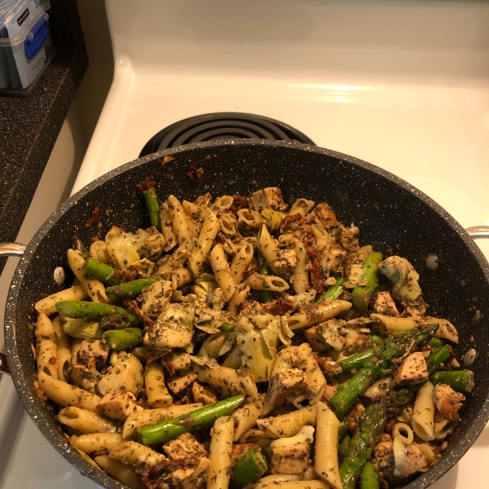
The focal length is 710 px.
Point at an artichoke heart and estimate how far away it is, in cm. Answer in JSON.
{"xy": [172, 328], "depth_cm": 50.0}
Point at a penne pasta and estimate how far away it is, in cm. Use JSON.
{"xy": [204, 242], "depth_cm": 55.9}
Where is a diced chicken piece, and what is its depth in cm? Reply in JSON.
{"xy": [384, 460], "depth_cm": 46.7}
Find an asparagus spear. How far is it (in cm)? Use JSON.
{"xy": [187, 421], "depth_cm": 46.7}
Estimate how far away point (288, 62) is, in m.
0.691
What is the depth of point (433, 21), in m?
0.656
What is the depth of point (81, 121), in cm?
78.2
